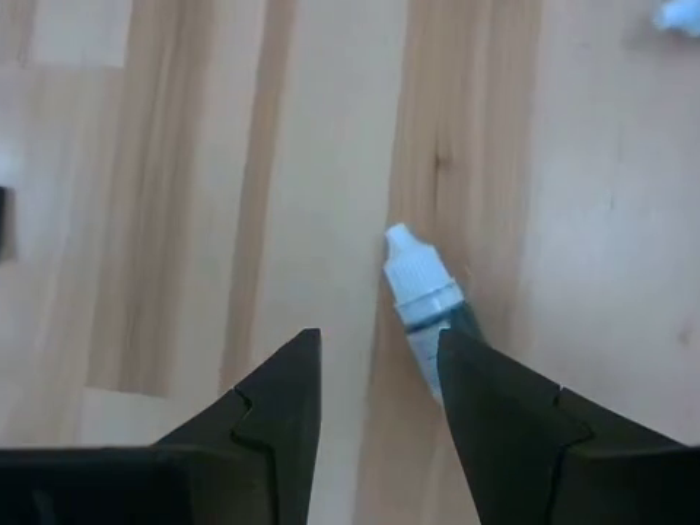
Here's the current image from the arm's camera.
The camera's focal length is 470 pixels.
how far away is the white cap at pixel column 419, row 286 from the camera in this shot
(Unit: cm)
12.2 cm

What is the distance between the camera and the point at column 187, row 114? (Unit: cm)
14.5 cm

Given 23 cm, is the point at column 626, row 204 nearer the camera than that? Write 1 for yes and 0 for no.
1

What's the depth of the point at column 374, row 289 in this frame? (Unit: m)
0.138 m

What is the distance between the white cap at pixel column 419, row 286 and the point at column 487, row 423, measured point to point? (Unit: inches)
1.9 in

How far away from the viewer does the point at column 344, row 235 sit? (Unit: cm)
14.0 cm

